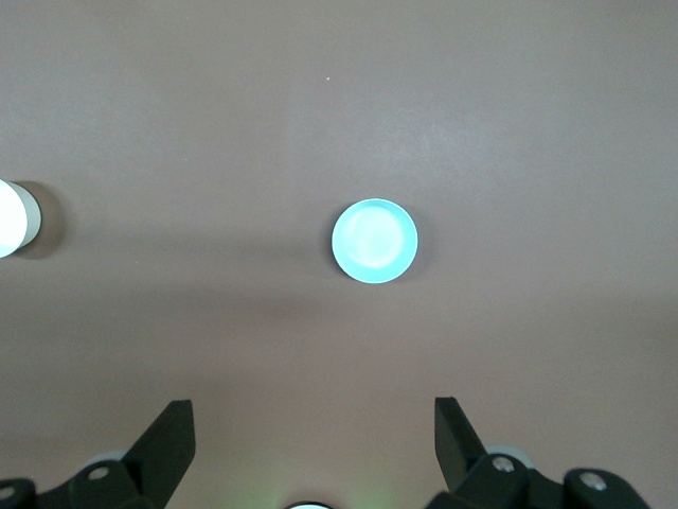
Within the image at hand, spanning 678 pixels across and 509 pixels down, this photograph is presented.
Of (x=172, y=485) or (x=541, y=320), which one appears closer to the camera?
(x=172, y=485)

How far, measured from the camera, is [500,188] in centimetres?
59.8

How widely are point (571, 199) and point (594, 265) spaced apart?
108mm

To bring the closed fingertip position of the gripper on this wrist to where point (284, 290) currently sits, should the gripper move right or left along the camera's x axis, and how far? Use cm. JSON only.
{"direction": "left", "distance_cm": 7.8}

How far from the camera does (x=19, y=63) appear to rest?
582 millimetres

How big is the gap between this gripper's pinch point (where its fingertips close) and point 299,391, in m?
0.530

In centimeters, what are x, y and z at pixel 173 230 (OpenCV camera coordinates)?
(-25.6, -3.9, 62.2)

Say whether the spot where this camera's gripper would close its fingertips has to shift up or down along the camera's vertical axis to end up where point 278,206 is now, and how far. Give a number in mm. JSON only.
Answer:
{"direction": "up", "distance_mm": 134}

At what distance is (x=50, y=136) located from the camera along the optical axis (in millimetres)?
600

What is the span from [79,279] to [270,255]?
0.306 metres

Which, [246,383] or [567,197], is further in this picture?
[246,383]

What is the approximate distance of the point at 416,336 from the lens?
25.33 inches

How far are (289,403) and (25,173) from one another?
0.537 m

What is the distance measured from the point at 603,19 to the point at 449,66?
21.4cm

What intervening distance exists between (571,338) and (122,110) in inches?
29.92

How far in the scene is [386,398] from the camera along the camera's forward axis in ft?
2.175

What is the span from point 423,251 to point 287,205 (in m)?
0.215

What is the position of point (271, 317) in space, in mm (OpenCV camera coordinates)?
(-110, 96, 643)

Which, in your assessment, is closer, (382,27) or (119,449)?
(382,27)

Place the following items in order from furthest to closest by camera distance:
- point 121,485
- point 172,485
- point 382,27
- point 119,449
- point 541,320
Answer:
1. point 119,449
2. point 541,320
3. point 382,27
4. point 172,485
5. point 121,485

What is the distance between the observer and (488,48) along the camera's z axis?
1.849 ft

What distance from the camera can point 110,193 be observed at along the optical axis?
61.4 centimetres

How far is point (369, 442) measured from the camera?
0.679m

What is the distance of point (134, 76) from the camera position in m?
0.582

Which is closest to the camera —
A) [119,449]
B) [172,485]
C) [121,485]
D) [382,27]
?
[121,485]

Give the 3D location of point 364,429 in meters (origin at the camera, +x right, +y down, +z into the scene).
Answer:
(0.038, 0.287, 0.674)

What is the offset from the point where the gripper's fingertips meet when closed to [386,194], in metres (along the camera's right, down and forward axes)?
(0.076, -0.150, 0.441)
